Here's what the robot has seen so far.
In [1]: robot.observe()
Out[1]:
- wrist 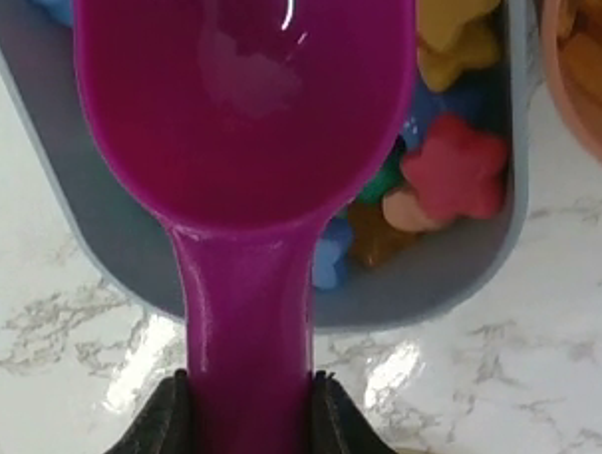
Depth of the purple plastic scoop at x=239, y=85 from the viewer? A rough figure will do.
about 14 centimetres
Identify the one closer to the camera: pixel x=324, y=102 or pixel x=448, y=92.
pixel x=324, y=102
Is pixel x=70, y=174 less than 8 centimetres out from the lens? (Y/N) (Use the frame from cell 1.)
N
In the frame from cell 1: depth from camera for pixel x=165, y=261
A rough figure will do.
about 19 centimetres
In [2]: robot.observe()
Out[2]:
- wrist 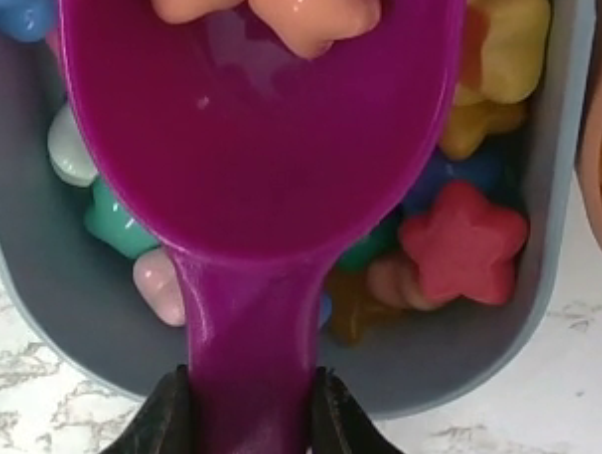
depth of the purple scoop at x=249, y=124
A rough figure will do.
about 13 centimetres
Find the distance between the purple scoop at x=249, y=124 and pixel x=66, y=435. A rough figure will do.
about 15 centimetres
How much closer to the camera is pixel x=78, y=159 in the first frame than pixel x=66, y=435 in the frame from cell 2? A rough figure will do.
6 centimetres
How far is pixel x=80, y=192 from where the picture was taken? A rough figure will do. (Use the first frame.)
about 18 centimetres
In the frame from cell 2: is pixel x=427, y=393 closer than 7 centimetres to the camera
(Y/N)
N
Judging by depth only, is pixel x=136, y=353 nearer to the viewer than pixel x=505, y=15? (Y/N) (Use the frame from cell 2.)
N
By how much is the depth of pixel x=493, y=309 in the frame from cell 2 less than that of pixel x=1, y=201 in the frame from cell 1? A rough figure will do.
9 centimetres
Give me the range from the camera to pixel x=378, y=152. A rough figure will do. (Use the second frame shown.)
about 12 centimetres
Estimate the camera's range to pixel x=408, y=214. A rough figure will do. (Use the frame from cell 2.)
about 15 centimetres
